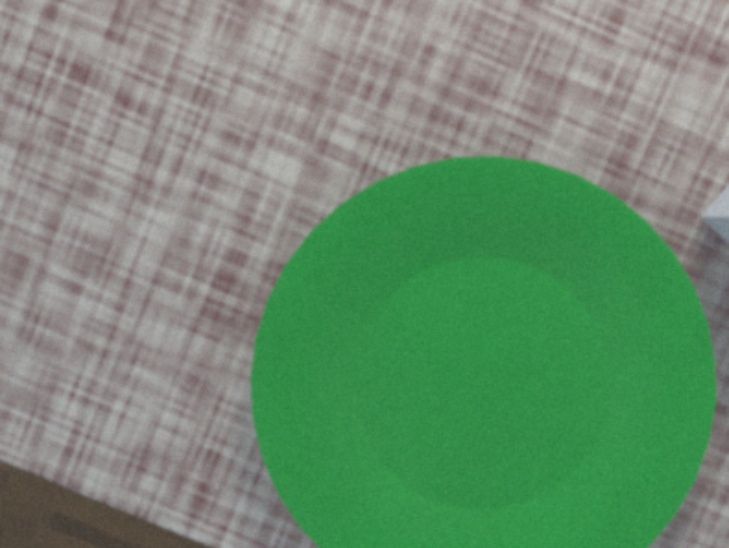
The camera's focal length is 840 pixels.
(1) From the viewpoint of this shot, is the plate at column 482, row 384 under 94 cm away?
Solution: yes
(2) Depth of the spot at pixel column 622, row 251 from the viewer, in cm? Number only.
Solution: 37.8
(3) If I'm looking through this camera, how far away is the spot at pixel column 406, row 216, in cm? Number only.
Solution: 38.9
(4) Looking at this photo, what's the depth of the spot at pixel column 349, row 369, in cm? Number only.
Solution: 40.5
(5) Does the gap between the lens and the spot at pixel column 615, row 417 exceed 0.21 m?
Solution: yes
